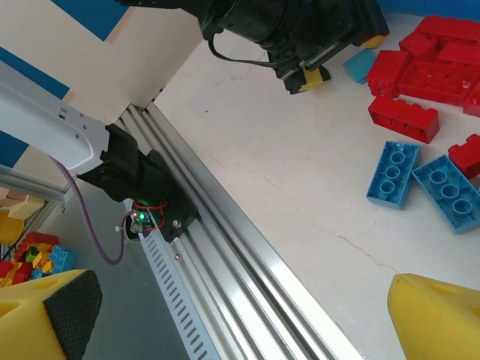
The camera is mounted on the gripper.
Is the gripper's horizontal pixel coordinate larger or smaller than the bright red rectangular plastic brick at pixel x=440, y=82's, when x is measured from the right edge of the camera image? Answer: larger
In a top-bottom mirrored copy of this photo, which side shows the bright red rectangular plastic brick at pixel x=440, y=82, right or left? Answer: right
